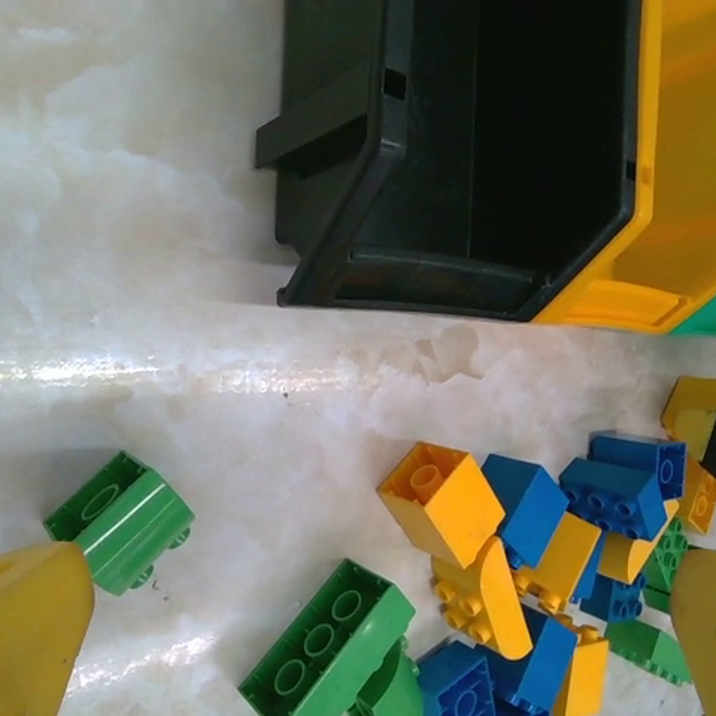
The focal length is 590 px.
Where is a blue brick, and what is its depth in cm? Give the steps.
Pixel: (527, 491)
Edge pixels: (519, 459), (541, 555)
Apparent size = √((541 - 519)² + (555 - 459)²) = 98 px
Physical size ≈ 4.5 cm
Depth = focal length · physical size / apparent size = 590 · 4.5 / 98 = 27.1 cm
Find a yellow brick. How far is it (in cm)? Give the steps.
Pixel: (437, 492)
Edge pixels: (400, 462), (486, 540)
Apparent size = √((486 - 400)² + (540 - 462)²) = 116 px
Physical size ≈ 4.9 cm
Depth = focal length · physical size / apparent size = 590 · 4.9 / 116 = 24.9 cm
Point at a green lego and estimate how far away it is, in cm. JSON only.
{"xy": [126, 515], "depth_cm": 16.4}
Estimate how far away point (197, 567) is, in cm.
20.6
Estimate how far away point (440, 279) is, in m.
0.216
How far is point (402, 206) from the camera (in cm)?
25.0
